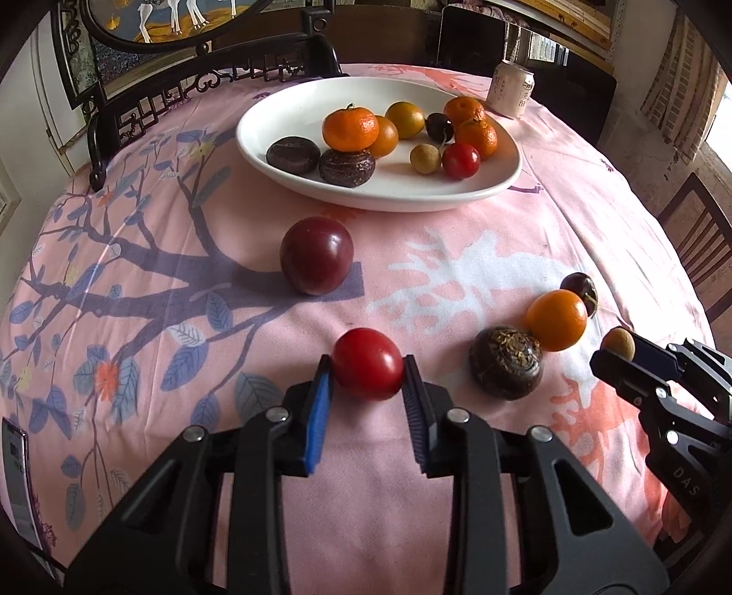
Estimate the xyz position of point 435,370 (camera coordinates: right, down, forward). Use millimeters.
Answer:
(35, 41, 137)

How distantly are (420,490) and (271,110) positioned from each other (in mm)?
326

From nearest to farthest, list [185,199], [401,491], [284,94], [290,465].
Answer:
[290,465]
[401,491]
[185,199]
[284,94]

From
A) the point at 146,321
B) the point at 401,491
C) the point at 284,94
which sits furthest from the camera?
the point at 284,94

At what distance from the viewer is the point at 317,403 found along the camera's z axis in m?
0.088

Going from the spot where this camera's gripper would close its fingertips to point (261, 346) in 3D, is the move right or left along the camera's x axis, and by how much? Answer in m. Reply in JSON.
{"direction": "left", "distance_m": 0.054}

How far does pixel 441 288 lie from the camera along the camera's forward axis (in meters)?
0.162

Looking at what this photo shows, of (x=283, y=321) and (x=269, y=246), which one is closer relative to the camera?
(x=283, y=321)

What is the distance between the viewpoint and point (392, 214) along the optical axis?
0.190m

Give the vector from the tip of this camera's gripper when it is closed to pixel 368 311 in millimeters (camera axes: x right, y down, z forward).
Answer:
(1, -23, 21)

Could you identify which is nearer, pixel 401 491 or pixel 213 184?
pixel 401 491

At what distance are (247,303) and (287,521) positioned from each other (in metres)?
0.117

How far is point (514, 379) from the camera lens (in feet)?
0.371

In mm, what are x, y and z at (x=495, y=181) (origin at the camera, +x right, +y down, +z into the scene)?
(101, -84, 191)

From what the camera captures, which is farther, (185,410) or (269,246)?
(269,246)

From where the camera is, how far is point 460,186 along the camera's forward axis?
0.671 ft

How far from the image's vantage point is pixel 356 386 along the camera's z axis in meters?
0.107

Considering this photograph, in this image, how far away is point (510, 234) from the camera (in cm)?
18.9

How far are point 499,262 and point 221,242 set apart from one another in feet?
0.618

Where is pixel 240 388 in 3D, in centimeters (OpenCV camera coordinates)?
(-6.3, 4.9, 12.4)

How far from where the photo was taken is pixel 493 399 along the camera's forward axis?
12.8 centimetres

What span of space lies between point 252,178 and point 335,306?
133 mm

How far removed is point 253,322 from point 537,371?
14.9 cm

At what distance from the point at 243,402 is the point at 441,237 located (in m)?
0.155

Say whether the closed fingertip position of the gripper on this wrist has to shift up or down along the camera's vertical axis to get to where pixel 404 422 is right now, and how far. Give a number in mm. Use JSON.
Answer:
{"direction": "down", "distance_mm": 28}

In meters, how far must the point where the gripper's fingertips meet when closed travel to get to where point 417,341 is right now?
0.031

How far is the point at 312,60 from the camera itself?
1.058 feet
